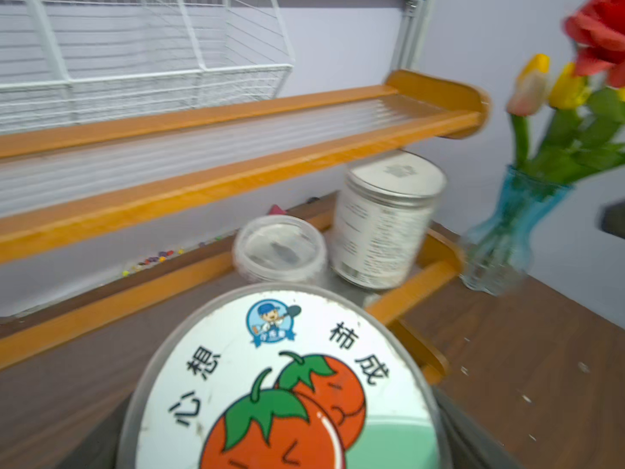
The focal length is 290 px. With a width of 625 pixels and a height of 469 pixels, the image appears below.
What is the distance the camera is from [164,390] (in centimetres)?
6.8

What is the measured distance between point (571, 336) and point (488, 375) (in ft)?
0.572

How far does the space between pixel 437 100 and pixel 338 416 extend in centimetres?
28.1

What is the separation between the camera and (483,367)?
0.421 m

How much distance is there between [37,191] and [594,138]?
1.600 feet

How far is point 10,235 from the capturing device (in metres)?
0.087

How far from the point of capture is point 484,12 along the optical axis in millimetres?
566

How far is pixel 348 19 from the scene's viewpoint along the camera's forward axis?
548 millimetres

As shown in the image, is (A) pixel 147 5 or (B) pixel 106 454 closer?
(B) pixel 106 454

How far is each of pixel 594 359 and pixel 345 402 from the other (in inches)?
22.03

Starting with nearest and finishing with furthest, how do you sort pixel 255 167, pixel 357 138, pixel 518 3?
1. pixel 255 167
2. pixel 357 138
3. pixel 518 3

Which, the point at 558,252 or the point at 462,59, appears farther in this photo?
the point at 462,59

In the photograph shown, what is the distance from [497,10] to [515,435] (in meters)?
0.618

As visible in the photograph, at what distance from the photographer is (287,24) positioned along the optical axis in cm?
47.6

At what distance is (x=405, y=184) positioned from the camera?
24.2 centimetres

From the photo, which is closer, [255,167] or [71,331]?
[255,167]

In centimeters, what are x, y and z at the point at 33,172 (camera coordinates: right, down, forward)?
(-13.8, -2.9, 12.7)

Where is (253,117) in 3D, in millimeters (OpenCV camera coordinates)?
(-45, -82, 215)

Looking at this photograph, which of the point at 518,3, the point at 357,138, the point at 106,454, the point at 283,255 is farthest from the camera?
the point at 518,3

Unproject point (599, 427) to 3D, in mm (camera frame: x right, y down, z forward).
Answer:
(336, 214, 385)

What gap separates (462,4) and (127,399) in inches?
29.56

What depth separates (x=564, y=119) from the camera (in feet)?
1.197

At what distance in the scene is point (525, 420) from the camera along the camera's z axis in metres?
0.375
